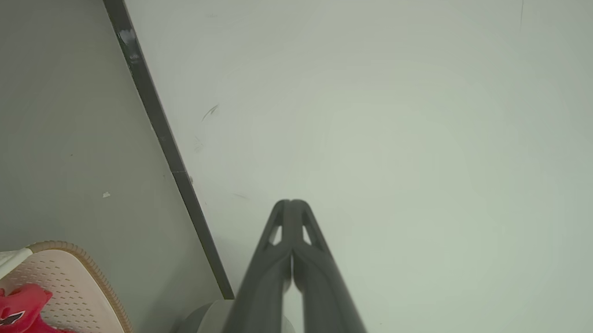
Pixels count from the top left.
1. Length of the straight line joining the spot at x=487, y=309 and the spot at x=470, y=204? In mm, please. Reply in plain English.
Straight-line distance, the spot at x=487, y=309 to the spot at x=470, y=204: 261 millimetres.
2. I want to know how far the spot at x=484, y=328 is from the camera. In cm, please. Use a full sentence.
The estimated depth of the spot at x=484, y=328 from the camera is 59.0 centimetres.
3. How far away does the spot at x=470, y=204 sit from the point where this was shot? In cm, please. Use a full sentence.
The spot at x=470, y=204 appears at a camera distance of 47.8 centimetres.
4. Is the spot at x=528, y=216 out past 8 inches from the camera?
yes
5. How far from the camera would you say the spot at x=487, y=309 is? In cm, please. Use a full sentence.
Relative to the camera, the spot at x=487, y=309 sits at a depth of 56.5 centimetres.
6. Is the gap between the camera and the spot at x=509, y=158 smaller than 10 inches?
no
